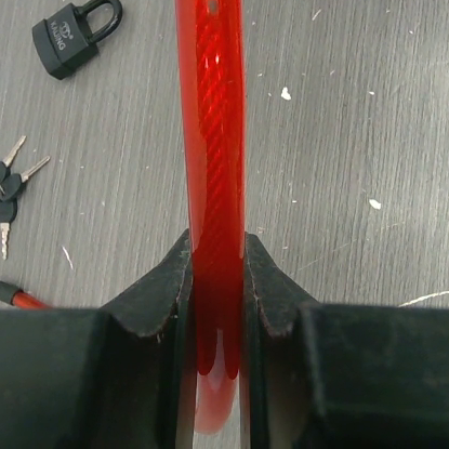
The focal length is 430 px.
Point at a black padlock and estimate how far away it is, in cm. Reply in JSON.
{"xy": [65, 40], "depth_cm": 38.4}
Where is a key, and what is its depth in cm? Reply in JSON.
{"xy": [14, 183], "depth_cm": 41.2}
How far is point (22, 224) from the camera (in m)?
0.412
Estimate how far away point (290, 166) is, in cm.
31.9
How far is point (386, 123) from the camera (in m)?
0.296
